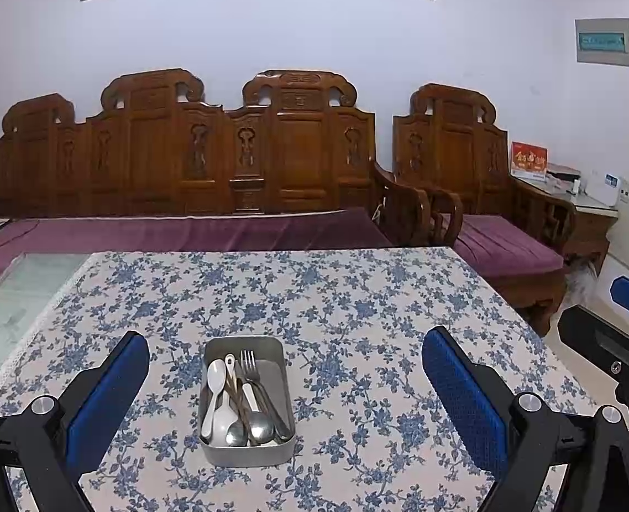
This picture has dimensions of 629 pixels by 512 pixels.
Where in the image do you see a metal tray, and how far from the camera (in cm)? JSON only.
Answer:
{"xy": [216, 454], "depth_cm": 35.0}

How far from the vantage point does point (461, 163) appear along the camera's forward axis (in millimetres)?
1604

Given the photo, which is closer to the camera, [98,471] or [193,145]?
[98,471]

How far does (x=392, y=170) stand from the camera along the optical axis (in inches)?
64.61

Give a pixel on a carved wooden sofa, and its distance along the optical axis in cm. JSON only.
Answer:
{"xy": [188, 170], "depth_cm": 142.5}

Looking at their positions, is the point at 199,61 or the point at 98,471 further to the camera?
the point at 199,61

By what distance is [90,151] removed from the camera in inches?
52.15

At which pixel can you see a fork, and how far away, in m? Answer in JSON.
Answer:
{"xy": [250, 361], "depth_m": 0.543}

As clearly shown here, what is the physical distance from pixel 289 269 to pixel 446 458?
576 millimetres

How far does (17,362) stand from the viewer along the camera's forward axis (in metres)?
0.43

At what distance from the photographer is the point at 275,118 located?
4.716 ft

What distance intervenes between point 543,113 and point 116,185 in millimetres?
2389

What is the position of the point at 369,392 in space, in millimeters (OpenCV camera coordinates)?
(90, 217, 506)

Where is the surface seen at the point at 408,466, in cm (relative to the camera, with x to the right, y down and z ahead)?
(13.0, 28.3, 38.2)

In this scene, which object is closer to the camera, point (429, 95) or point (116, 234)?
point (116, 234)

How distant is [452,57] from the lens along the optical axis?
1.43m

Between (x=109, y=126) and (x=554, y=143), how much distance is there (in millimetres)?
2492

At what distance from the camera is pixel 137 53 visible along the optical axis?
48.56 inches

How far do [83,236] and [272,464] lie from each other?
4.141ft

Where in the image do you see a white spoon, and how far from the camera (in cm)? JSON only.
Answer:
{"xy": [215, 383], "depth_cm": 47.8}

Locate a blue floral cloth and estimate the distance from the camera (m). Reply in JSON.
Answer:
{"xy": [342, 303], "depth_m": 0.723}

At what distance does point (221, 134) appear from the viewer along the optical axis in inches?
55.80
